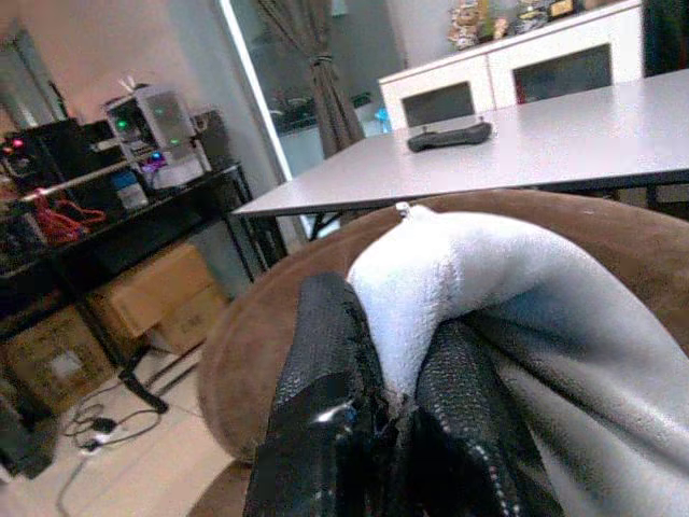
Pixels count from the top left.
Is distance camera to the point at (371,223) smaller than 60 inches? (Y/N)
Y
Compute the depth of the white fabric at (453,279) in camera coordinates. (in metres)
0.068
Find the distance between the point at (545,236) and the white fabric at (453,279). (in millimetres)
30
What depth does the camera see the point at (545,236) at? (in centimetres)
8.7
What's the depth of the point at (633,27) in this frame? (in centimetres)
100.9
